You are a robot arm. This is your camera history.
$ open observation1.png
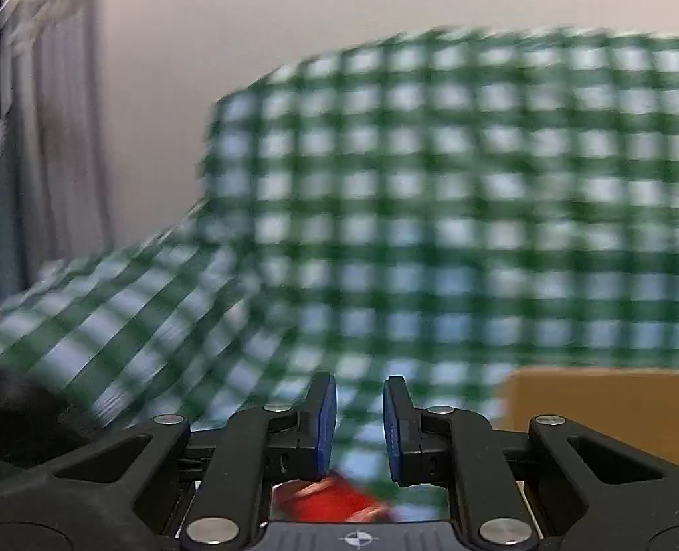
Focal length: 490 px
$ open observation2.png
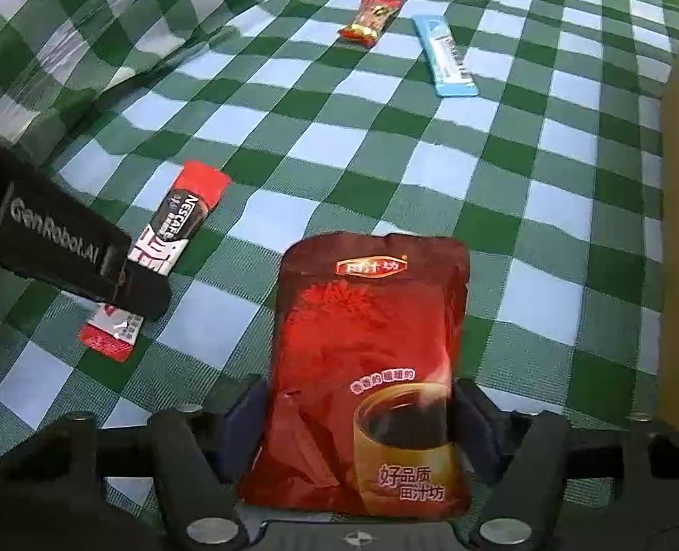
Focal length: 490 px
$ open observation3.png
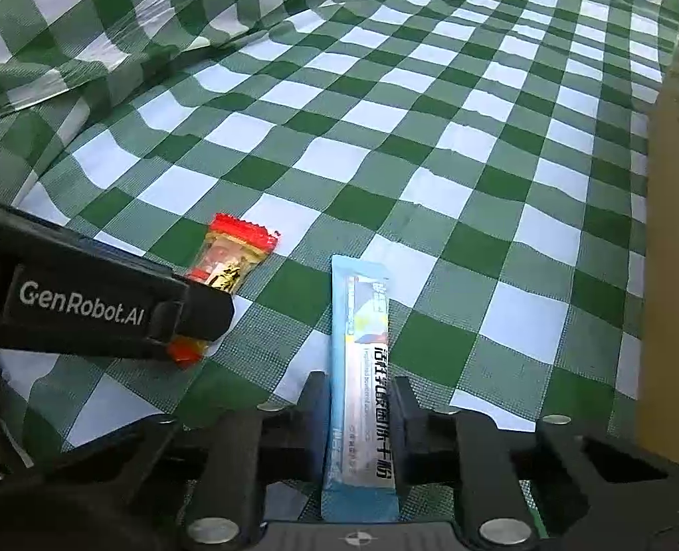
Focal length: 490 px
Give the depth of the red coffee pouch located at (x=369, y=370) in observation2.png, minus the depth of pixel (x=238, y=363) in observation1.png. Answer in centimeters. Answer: -46.2
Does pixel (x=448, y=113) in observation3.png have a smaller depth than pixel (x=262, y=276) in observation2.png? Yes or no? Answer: No
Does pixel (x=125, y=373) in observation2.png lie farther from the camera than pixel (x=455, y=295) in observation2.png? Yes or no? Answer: Yes
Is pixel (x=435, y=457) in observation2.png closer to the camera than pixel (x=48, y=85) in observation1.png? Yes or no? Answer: Yes
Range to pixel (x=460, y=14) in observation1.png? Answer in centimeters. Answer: 70.8
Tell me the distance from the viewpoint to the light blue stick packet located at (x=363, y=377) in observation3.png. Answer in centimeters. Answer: 14.3
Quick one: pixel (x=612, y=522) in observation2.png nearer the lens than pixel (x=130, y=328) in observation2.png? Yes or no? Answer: Yes
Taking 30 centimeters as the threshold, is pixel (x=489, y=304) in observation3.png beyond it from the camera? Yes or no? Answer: No
